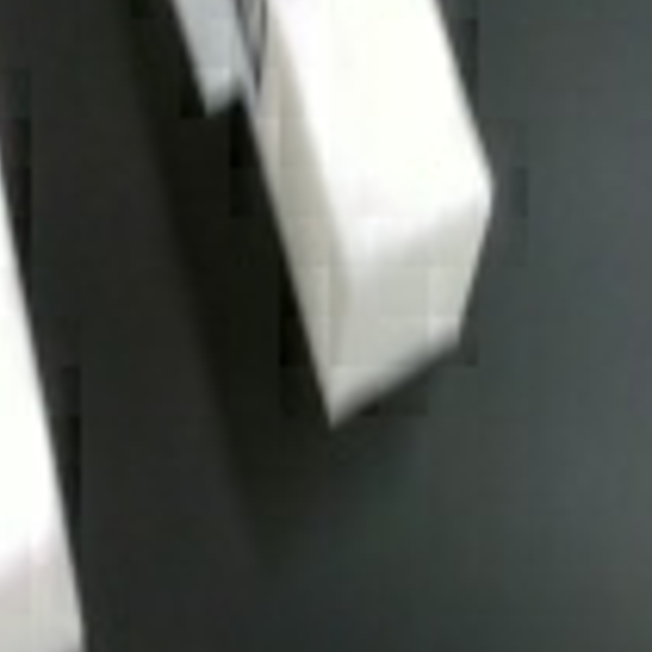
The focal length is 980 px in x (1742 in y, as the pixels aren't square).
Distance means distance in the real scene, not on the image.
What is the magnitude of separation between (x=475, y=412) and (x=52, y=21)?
100 mm

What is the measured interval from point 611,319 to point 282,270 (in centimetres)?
7.2

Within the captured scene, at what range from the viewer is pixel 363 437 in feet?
0.651

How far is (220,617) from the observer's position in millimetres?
186

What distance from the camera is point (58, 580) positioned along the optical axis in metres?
0.163

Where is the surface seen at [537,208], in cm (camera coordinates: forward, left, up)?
(21.7, -4.7, 1.5)

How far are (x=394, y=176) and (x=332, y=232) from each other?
13 mm

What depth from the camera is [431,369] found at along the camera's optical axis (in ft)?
0.670

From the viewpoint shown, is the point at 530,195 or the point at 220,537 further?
the point at 530,195

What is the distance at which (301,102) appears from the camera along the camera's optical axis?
0.602 feet

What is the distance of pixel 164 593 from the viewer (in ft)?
0.611

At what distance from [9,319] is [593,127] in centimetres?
13.1

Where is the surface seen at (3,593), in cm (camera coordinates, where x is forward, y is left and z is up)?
(15.7, 4.9, -2.3)

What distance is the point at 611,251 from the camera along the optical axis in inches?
8.52

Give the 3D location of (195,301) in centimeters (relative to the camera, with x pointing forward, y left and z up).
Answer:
(20.3, 2.6, 0.3)

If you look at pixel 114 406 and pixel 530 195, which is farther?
pixel 530 195

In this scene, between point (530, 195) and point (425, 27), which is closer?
point (425, 27)

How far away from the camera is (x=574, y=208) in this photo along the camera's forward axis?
219 millimetres

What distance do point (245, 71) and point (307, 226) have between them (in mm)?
35

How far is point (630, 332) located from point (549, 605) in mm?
43

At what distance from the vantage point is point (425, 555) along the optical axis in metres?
0.193
